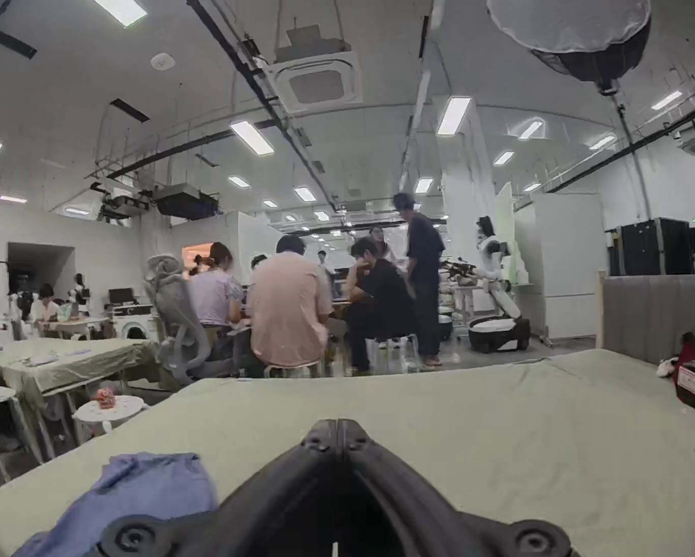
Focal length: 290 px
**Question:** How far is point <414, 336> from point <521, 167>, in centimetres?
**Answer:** about 637 cm

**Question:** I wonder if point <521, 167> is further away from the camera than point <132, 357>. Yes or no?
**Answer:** yes

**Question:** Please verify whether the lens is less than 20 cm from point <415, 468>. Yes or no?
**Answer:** no

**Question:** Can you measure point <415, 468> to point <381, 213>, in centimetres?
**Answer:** about 771 cm

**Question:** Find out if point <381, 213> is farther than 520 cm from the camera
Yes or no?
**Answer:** yes

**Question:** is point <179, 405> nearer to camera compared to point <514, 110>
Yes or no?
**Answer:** yes

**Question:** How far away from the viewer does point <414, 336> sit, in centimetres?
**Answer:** about 241 cm

